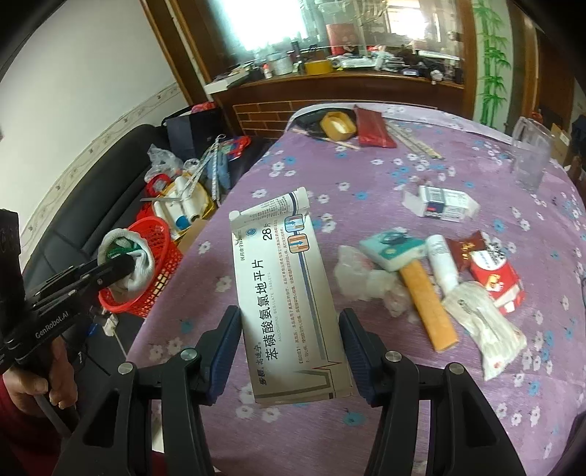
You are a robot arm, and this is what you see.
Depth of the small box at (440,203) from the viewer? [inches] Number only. 10.2
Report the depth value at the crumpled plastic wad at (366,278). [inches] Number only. 8.7
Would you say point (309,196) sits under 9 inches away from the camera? No.
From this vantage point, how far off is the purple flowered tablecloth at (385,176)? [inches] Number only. 14.0
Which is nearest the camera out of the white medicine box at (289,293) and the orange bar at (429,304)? white medicine box
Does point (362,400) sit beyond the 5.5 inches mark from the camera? Yes.
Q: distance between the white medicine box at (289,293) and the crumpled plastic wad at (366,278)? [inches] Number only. 5.1
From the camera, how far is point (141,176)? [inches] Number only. 38.6
